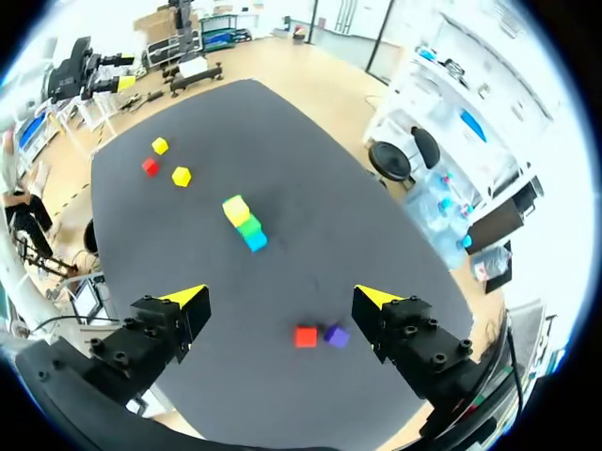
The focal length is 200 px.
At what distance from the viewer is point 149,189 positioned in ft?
1.276

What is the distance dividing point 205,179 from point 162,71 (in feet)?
10.956

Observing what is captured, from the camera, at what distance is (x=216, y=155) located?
448 millimetres

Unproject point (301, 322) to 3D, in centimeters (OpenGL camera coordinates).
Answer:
(2.4, -18.3, -31.5)

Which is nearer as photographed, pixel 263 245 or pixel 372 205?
pixel 263 245

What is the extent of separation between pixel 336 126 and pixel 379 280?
169.6cm

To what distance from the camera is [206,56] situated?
7.439 feet

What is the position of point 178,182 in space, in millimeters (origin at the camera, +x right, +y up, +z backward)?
(-242, 79, -388)

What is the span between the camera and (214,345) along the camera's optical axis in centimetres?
27.8

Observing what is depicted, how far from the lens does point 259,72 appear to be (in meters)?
2.042

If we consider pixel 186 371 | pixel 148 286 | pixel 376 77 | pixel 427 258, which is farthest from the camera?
pixel 376 77

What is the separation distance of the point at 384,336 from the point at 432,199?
48.78 inches

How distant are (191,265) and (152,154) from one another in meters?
0.340

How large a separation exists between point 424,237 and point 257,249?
16.06 inches

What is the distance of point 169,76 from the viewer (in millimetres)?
1843

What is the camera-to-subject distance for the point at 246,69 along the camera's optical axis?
2076 millimetres

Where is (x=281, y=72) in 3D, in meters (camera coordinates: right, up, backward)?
(-0.077, 1.909, -2.089)

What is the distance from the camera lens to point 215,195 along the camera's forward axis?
402 mm

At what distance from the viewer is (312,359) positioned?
0.936ft

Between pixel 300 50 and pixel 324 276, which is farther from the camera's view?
pixel 300 50

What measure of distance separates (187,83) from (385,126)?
2.082m

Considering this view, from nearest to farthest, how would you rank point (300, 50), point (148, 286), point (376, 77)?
1. point (148, 286)
2. point (376, 77)
3. point (300, 50)
